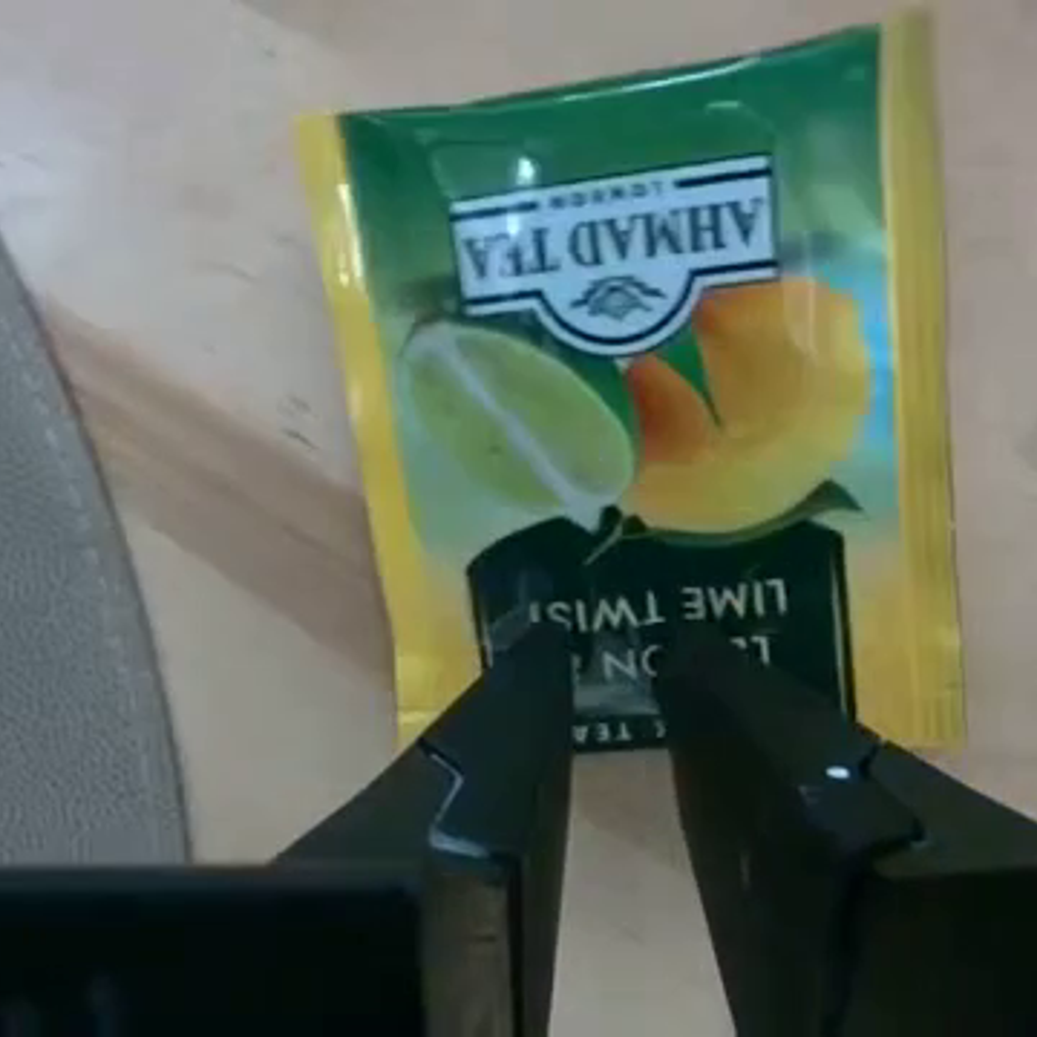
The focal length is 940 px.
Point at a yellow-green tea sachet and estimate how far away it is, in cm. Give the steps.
Location: (632, 254)
Edge pixels: (614, 83), (656, 741)
Size in pixels = sqrt((656 - 614)**2 + (741 - 83)**2) = 659 px
True size ~ 7.3 cm
Distance from the camera = focal length * true size / size in pixels = 940 * 7.3 / 659 = 10.4 cm
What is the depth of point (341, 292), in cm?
10.8
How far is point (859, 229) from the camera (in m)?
0.097
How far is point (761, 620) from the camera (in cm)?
10.4
